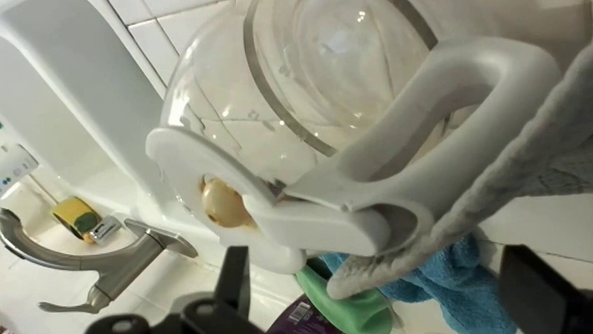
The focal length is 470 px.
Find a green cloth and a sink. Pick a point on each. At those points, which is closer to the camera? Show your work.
Green cloth: at (350, 308), depth ~ 51.0 cm
Sink: at (72, 79), depth ~ 79.4 cm
Comparison: 51.0 < 79.4
Closer: green cloth
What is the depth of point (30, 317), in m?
1.027
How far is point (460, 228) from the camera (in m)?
0.157
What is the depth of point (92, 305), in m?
0.832
